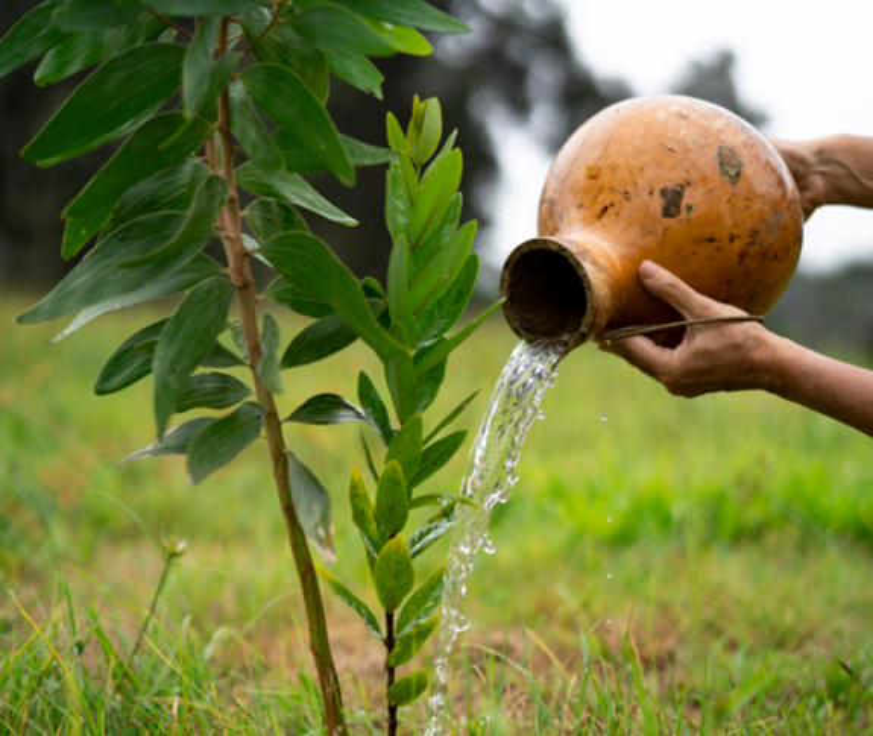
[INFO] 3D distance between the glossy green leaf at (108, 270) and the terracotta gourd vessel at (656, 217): 520 mm
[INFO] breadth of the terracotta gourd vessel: 208 mm
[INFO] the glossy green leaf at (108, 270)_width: 42 mm
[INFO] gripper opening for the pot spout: 101 mm
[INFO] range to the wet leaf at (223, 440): 1038 mm
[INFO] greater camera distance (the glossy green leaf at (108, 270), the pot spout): The pot spout
